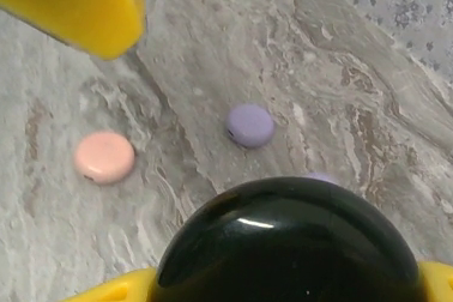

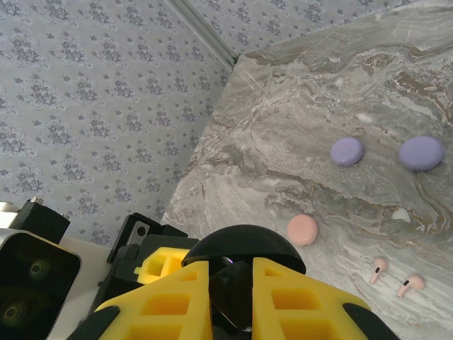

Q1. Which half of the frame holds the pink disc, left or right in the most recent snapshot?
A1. right

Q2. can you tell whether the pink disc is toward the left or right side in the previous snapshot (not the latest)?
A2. left

